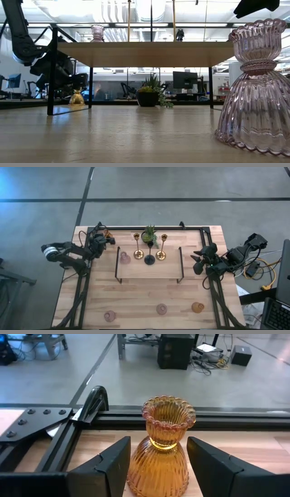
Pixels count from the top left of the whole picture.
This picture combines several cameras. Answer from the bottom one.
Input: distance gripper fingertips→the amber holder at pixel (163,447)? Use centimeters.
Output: ~0.6 cm.
